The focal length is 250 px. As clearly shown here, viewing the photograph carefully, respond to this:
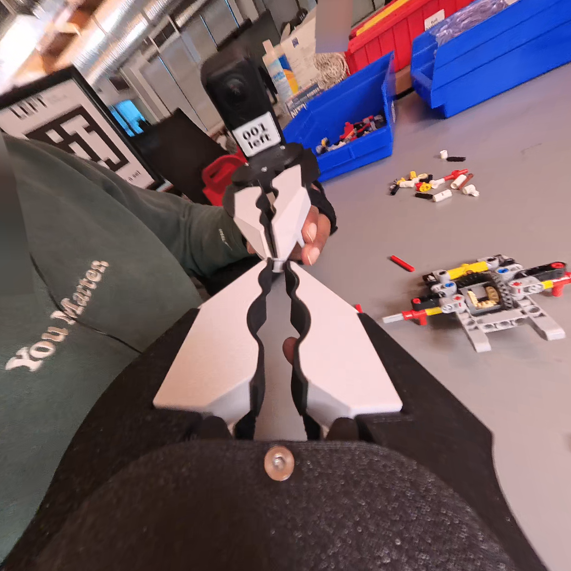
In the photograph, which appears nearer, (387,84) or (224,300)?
(224,300)

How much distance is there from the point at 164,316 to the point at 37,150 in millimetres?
234

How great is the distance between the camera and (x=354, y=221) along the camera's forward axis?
1.169 ft

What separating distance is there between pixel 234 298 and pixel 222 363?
33mm

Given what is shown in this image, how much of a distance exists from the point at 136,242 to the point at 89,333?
129mm

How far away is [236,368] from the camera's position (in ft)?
0.237

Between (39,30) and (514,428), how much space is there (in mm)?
5030

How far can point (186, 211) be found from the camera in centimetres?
42.8

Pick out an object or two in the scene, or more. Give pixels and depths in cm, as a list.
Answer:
- loose red pin (402,263): 25.2 cm
- blue bin (356,144): 41.9 cm

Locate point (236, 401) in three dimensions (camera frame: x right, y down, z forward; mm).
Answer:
(-14, 31, 68)

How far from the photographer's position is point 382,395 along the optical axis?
6.7 cm

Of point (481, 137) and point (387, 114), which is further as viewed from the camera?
point (387, 114)

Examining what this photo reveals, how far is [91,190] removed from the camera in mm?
296

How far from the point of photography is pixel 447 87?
395 millimetres

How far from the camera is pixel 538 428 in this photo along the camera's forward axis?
0.442 feet

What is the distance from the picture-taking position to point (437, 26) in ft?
1.584

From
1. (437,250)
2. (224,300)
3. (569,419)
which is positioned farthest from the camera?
(437,250)

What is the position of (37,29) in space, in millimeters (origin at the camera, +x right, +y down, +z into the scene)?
(-2842, -2916, 2830)
